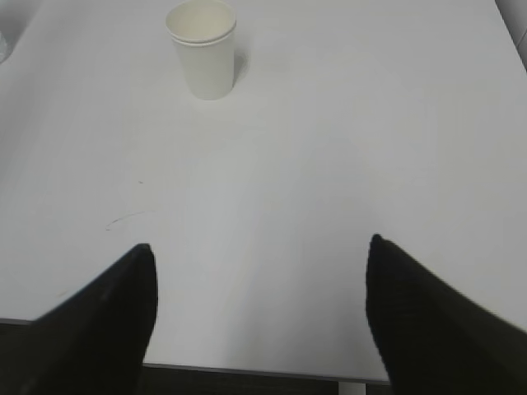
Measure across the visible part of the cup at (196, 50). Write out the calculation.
Physical size ≈ 6.4 cm
Edges: (175, 50), (234, 50)
Size in pixels = 234 − 175 = 59 px
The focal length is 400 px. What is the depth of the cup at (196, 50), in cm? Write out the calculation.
Distance from the camera = focal length × physical size ÷ size in pixels = 400 × 6.4 ÷ 59 = 43.4 cm
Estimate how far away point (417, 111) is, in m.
0.454
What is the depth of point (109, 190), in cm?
39.8
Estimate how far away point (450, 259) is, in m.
0.354
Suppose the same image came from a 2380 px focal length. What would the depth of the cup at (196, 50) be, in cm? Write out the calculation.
Distance from the camera = focal length × physical size ÷ size in pixels = 2380 × 6.4 ÷ 59 = 258.2 cm
